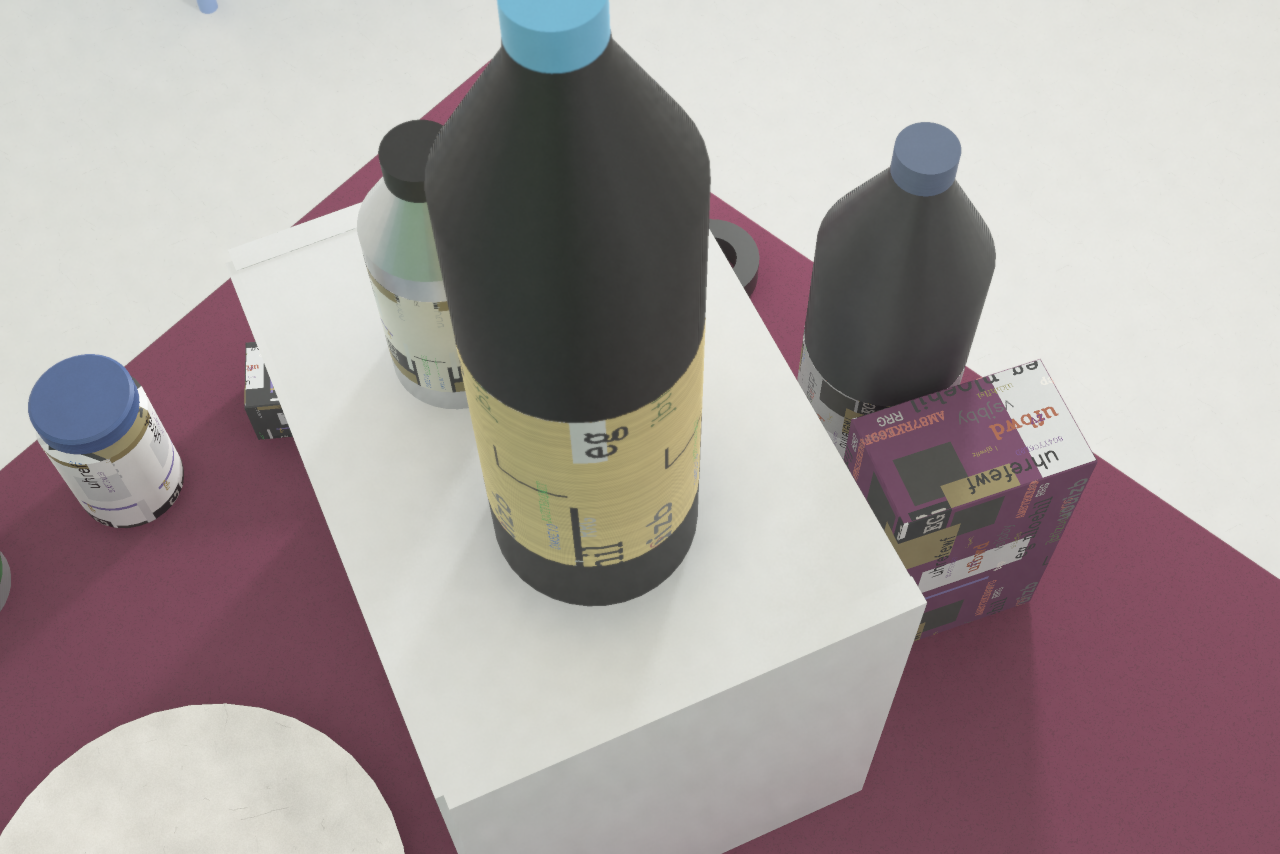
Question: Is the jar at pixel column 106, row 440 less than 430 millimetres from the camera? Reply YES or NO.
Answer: NO

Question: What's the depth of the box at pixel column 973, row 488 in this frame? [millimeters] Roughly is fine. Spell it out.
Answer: Eight hundred six millimetres

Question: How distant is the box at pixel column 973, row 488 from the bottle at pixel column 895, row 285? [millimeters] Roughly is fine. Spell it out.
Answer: One hundred ten millimetres

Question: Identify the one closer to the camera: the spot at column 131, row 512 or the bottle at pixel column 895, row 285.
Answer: The bottle at pixel column 895, row 285

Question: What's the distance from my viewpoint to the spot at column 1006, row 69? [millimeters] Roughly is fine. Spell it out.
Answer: Two thousand three hundred seventy-nine millimetres

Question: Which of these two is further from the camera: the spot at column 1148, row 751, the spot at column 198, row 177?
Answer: The spot at column 198, row 177

